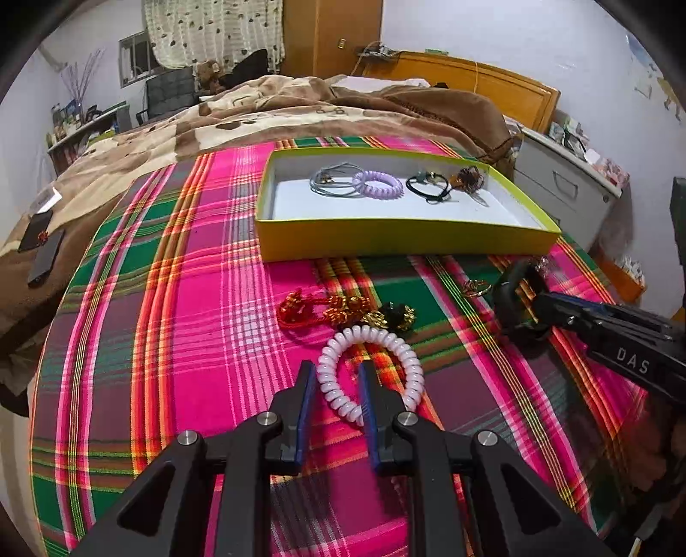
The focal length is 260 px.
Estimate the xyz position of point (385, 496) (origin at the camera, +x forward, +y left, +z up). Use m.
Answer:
(0.090, -0.020, -0.086)

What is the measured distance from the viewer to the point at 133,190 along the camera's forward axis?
0.268 m

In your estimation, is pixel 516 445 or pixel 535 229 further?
pixel 535 229

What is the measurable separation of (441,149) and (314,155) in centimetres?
28.1

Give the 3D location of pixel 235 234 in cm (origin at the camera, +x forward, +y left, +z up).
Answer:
(19.8, 8.5, 5.3)

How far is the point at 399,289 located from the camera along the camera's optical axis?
169 millimetres

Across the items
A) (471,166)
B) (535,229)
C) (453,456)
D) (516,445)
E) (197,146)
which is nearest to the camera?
(453,456)

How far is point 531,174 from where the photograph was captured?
64.9cm

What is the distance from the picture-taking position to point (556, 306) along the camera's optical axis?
0.418 feet

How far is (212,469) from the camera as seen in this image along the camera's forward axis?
0.206 ft

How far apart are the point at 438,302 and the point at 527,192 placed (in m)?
0.885

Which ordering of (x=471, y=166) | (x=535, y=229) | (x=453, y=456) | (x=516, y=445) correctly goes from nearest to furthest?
(x=453, y=456) → (x=516, y=445) → (x=535, y=229) → (x=471, y=166)

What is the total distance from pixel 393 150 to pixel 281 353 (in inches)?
10.14

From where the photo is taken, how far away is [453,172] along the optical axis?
28.4 cm

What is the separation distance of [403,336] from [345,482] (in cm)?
8.5

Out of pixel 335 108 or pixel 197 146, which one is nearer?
pixel 197 146

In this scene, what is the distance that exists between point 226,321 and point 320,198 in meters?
0.150

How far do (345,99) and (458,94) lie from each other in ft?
1.631

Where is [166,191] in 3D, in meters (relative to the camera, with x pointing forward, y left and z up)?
(0.257, 0.217, 0.136)

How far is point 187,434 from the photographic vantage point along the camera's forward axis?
6.4 centimetres

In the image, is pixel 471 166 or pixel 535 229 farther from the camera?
pixel 471 166

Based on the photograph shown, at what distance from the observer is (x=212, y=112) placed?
0.829m

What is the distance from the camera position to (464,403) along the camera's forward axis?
4.72 inches
